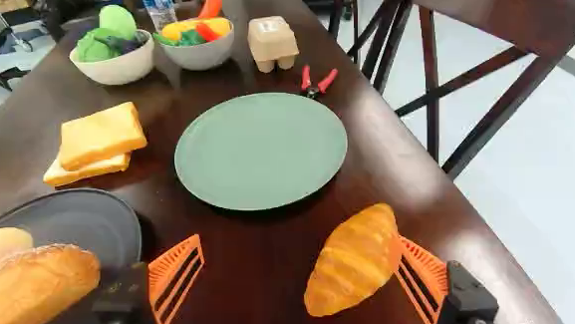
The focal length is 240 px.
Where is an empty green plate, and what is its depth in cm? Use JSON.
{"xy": [261, 155], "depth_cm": 35.7}
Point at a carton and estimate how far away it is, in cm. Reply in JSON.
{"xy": [271, 41], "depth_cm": 47.5}
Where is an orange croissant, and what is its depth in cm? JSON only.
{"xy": [351, 261], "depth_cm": 21.4}
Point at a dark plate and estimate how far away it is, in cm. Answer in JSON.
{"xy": [87, 218], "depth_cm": 29.8}
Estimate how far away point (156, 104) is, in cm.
46.5
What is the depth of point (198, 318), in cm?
22.9
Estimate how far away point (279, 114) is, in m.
0.409
